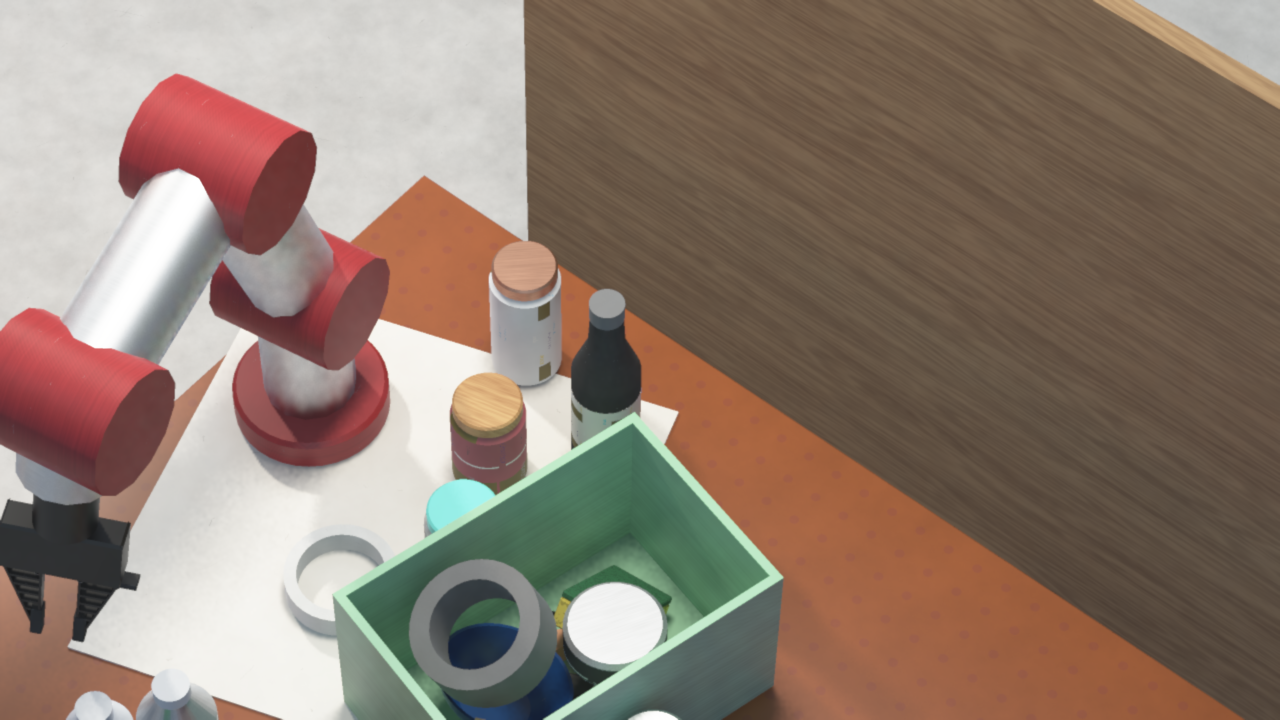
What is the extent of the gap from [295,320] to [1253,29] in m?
1.814

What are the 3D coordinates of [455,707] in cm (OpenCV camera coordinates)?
(-14.9, 28.0, 274.5)

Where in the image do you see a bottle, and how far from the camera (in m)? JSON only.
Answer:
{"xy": [604, 371], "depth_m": 2.850}

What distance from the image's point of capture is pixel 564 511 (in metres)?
2.845

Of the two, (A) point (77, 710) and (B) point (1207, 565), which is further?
(B) point (1207, 565)

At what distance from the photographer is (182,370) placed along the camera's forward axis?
3.930 meters

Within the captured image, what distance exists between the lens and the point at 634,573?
2924mm

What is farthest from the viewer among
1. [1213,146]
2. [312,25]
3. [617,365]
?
[312,25]

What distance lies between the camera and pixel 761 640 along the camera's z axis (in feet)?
9.135

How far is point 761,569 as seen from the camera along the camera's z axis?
2736 mm

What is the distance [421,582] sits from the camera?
2.774 m

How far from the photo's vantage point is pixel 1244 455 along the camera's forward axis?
2.892m

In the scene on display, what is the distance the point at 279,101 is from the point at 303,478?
1269 mm

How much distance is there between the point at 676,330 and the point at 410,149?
2.716ft

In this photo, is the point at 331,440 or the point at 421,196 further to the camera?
the point at 421,196

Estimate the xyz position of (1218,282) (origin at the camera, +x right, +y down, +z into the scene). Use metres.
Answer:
(0.469, -0.063, 2.759)

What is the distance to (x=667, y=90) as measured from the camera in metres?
3.117

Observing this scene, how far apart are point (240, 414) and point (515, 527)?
313mm
